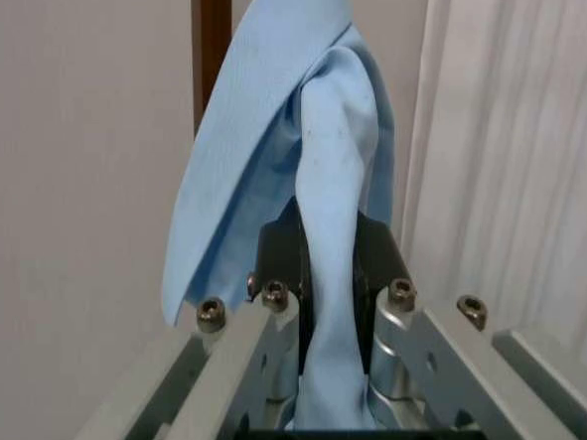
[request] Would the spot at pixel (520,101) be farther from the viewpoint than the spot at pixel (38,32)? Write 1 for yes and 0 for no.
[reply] 1
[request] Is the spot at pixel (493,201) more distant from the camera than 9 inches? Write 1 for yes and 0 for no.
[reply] 1
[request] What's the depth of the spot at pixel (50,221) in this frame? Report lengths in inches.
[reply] About 18.3 inches.
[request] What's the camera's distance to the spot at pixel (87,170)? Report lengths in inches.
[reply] It's roughly 18.5 inches from the lens.
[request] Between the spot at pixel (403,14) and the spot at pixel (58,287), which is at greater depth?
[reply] I think the spot at pixel (403,14).
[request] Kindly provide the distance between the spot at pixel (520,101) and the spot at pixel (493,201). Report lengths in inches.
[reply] Roughly 4.7 inches.
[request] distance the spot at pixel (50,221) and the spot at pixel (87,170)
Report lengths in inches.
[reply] The distance is about 3.1 inches.
